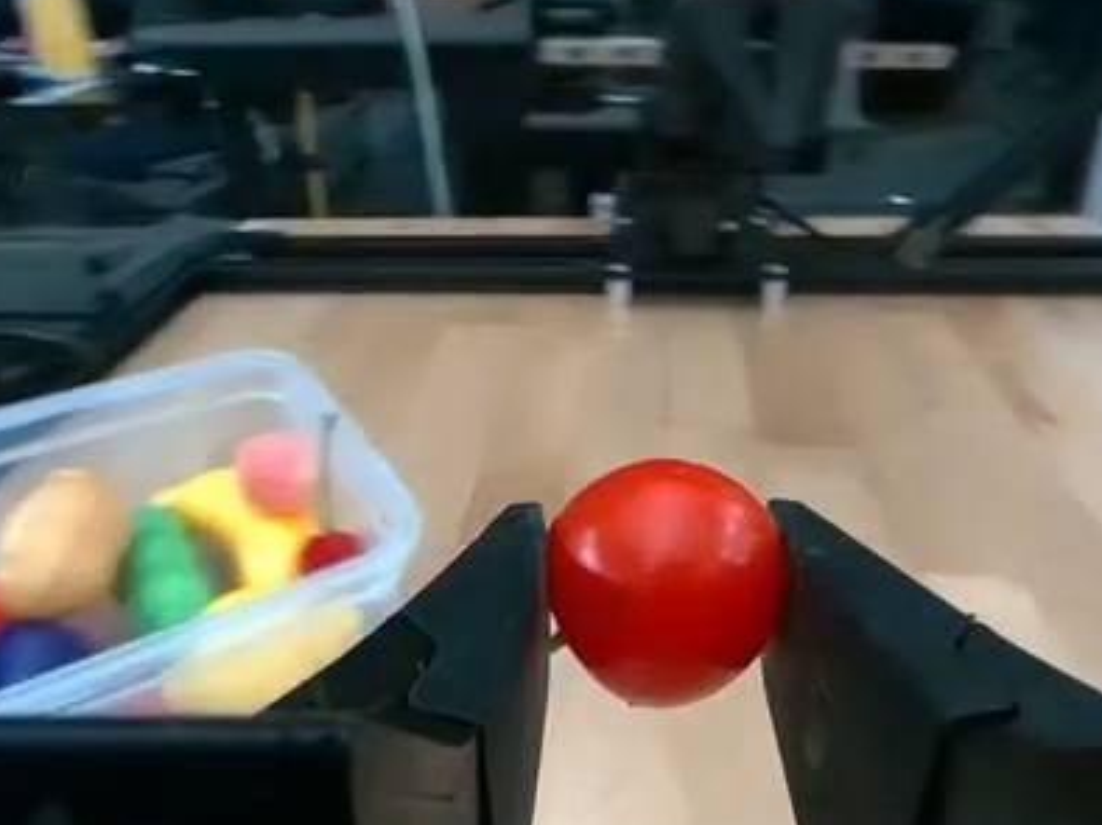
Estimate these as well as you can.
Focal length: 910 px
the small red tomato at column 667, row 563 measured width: 2 cm
